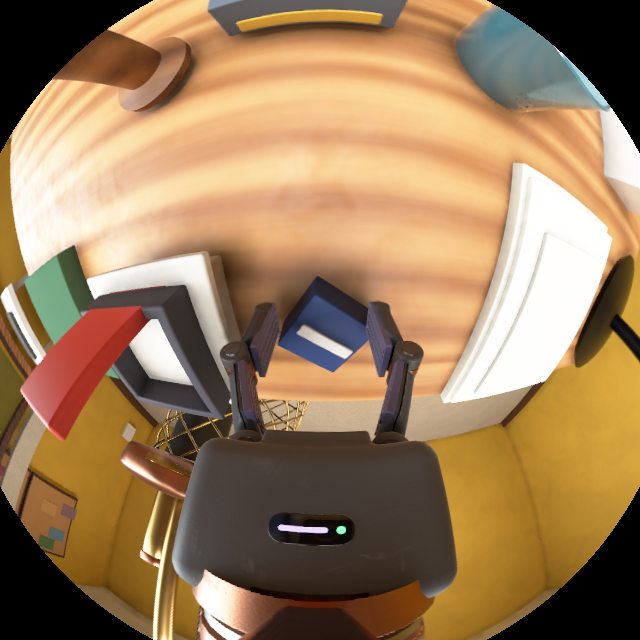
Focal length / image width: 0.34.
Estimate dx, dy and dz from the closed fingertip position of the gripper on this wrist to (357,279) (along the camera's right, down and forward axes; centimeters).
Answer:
(2.8, -3.6, 2.7)

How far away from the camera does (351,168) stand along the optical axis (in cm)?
11.7

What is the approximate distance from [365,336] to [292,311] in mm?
61

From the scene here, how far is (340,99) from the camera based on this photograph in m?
0.087

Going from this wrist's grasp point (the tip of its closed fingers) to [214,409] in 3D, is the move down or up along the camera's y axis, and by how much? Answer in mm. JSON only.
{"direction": "down", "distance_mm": 59}

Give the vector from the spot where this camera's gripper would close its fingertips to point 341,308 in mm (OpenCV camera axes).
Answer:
(13, -12, 8)

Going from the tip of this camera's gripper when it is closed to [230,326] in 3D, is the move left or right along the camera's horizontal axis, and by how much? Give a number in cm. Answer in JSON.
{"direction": "left", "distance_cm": 7.3}

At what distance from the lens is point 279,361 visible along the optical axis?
0.218 metres

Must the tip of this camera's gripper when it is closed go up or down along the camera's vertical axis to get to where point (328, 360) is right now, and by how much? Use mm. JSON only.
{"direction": "down", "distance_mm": 28}

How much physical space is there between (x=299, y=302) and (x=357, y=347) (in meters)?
0.056

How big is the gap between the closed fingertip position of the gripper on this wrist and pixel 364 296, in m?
0.055

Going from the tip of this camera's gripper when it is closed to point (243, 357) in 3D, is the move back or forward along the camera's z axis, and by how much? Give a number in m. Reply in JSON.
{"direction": "back", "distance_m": 0.038}

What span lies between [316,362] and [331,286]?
61mm

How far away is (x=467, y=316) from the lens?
0.588ft

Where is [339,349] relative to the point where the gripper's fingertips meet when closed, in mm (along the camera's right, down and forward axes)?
(13, 17, 21)

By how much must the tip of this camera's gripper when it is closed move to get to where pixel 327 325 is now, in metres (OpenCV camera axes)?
(0.004, -0.001, 0.014)

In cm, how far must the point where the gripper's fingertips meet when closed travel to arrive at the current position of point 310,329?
1.4

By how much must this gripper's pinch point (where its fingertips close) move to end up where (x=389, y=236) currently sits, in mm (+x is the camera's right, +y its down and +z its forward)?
(49, -64, 7)

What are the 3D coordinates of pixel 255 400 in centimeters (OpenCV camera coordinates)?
(-2.8, 3.5, 8.7)

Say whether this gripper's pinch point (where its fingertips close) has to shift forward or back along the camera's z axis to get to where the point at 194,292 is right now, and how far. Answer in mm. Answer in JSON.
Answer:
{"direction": "back", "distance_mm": 29}
